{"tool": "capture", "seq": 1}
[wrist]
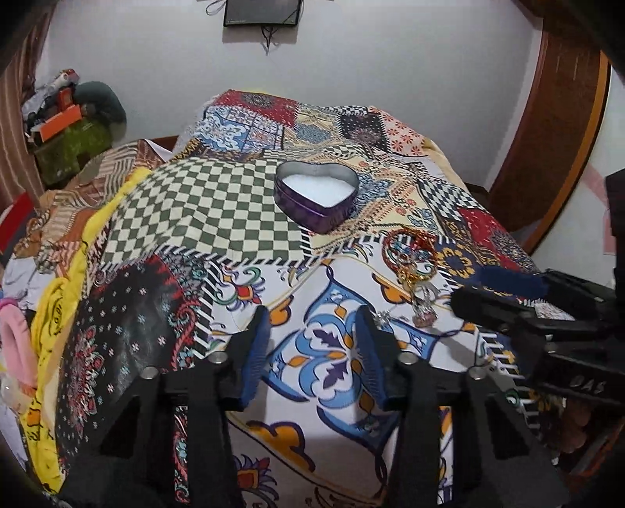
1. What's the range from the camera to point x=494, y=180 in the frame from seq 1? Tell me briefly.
65.9 inches or so.
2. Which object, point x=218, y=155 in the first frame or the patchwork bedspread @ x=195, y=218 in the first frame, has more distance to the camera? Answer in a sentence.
That's point x=218, y=155 in the first frame.
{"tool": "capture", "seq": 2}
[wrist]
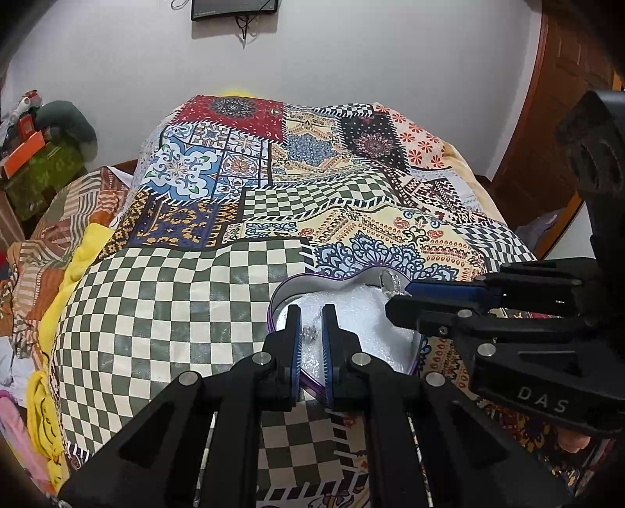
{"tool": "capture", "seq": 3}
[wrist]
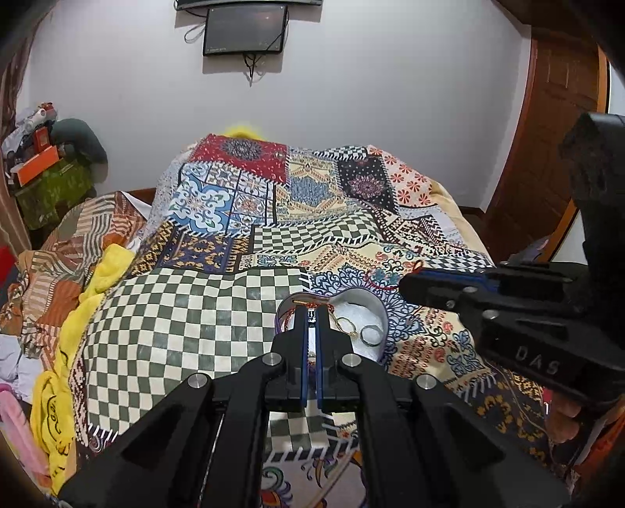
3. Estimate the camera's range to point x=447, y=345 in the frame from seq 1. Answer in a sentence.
Point x=447, y=345 in the frame from seq 1 sits about 5.2 inches away.
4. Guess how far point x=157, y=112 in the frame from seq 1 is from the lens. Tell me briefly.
43.2 inches or so.
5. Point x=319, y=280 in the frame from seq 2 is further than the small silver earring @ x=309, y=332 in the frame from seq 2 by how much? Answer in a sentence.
I'd say 0.9 inches.
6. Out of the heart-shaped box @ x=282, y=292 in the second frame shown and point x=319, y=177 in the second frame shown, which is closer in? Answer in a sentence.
That's the heart-shaped box @ x=282, y=292 in the second frame shown.
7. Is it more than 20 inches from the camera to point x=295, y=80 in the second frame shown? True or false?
True
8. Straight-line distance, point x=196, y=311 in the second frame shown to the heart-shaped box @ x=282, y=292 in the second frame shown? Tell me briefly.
Estimated: 2.6 inches.
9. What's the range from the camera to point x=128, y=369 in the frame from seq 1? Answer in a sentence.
It's 4.5 inches away.
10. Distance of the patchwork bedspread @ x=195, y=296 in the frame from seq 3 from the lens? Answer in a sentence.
It's roughly 8.5 inches from the lens.
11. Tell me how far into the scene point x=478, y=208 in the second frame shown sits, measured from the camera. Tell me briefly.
16.5 inches or so.
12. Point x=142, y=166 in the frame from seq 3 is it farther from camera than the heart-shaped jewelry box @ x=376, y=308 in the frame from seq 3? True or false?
True
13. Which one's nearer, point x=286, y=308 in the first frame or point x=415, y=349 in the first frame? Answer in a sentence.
Point x=415, y=349 in the first frame is closest.
